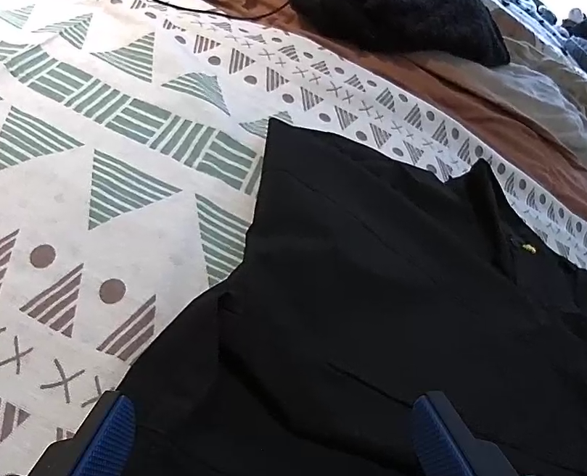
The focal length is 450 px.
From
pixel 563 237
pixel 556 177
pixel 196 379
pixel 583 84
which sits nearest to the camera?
pixel 196 379

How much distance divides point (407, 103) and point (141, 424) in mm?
500

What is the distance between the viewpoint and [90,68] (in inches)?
13.49

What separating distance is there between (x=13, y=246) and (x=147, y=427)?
0.125 metres

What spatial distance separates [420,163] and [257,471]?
394mm

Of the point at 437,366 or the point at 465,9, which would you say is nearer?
the point at 437,366

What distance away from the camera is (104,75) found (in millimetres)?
346

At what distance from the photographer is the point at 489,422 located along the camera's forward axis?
0.809 ft

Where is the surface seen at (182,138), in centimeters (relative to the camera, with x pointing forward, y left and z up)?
(33.5, 8.5, 7.9)

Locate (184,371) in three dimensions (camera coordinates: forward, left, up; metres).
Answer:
(0.188, 0.048, -0.059)

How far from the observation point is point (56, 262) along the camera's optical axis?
0.215 m

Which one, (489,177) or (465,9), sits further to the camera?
(465,9)

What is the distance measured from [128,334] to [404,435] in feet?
0.504

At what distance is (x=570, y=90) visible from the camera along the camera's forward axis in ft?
3.166

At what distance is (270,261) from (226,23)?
39.7 centimetres

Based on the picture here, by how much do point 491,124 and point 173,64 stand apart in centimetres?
50.6

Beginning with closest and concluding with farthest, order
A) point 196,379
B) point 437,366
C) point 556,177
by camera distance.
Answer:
point 196,379
point 437,366
point 556,177

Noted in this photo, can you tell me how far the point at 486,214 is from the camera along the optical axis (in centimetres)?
41.2

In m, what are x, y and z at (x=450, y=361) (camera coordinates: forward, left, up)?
(0.269, -0.103, -0.079)

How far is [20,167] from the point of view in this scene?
24.3 centimetres

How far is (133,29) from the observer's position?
0.398 m

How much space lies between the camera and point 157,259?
0.810 feet

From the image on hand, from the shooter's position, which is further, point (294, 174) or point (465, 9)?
point (465, 9)
